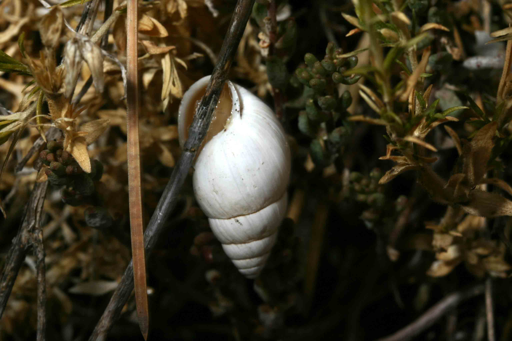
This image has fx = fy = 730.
object length the white snail shell located at <241, 175>: 23 mm
the white snail shell located at <241, 175> breadth: 11 mm
the dried leaf located at <478, 153> camera depth: 81 mm
straight-line distance the dried leaf located at <478, 153> to the white snail shell located at <241, 175>: 26 mm
